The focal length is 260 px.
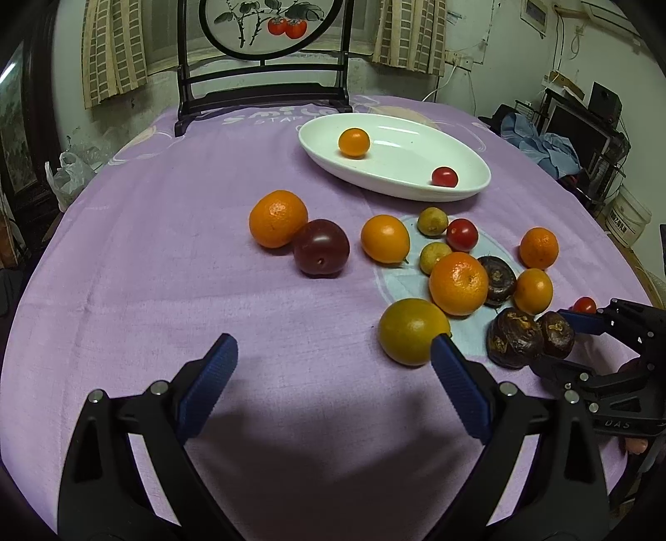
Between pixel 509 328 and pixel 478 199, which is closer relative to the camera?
pixel 509 328

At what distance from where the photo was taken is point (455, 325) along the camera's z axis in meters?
0.16

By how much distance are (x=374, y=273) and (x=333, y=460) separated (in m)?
0.13

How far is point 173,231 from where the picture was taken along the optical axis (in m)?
0.20

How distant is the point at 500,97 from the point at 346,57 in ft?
4.20

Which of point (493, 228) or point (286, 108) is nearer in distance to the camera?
point (493, 228)

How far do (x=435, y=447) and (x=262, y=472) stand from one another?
0.302 feet

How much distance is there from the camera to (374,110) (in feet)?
1.58

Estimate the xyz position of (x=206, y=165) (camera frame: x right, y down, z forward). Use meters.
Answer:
(-0.161, -0.126, 0.281)

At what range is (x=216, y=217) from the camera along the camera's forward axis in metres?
0.21

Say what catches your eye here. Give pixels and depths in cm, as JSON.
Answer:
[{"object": "plum", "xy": [320, 247], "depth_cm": 16.3}, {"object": "cherry tomato", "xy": [444, 177], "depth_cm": 25.0}, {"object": "yellow-orange fruit", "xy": [411, 330], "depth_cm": 12.4}, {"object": "dark wooden stand", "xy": [266, 92], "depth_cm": 43.8}, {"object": "white oval dish", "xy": [478, 166], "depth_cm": 29.7}]

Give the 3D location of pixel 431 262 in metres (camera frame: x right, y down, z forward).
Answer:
(0.073, -0.001, 0.180)

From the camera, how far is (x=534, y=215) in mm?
276

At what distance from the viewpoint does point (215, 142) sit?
0.33 meters

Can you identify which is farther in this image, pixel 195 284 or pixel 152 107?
pixel 152 107

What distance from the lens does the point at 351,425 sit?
11.5 cm

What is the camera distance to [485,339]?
6.02 inches

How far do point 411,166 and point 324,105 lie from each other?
0.31 meters
